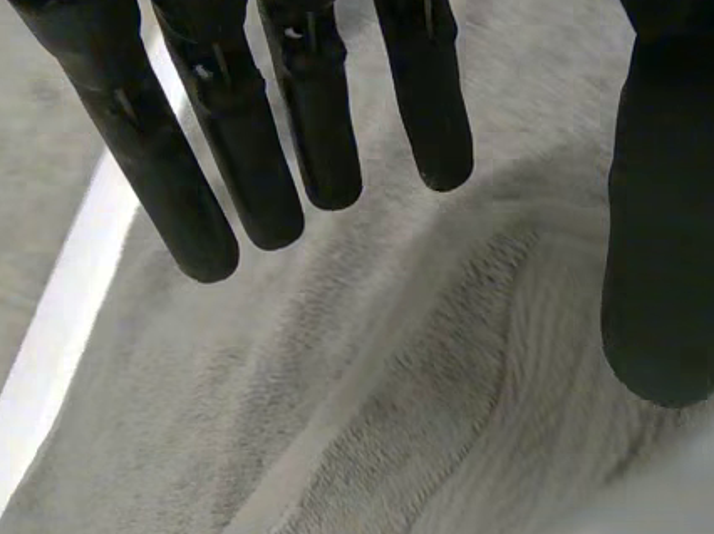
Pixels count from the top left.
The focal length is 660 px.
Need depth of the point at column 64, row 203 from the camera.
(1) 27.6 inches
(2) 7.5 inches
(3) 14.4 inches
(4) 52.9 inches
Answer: 1
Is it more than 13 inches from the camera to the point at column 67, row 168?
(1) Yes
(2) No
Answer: 1
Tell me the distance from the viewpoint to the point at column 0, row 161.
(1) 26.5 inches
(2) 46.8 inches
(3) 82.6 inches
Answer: 1
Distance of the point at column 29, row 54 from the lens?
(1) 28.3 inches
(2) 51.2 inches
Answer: 1
